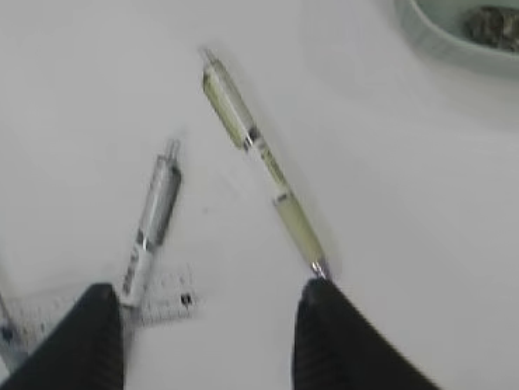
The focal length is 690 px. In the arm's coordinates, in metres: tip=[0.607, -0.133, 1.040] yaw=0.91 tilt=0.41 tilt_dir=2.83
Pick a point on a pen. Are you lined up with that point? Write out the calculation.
Pen: at (227, 103)
Where the gripper would land: (264, 186)
Offset right in the image ≈ -0.020 m
Offset up in the image ≈ 0.045 m
Image right, in the arm's axes = (cos(yaw), sin(yaw)) = (cos(0.91), sin(0.91)) = (0.614, 0.790)
Image up, in the arm's axes = (-sin(yaw), cos(yaw)) = (-0.790, 0.614)
Move = offset right * image right + offset up * image up = -0.020 * (0.614, 0.790) + 0.045 * (-0.790, 0.614) = (-0.048, 0.012) m
Target = tip + move = (0.607, -0.133) + (-0.048, 0.012) = (0.559, -0.121) m
Length of the move = sqrt((-0.048)^2 + 0.012^2) = 0.049 m
Lined up (within 0.02 m)? 0.049 >= 0.02, so no
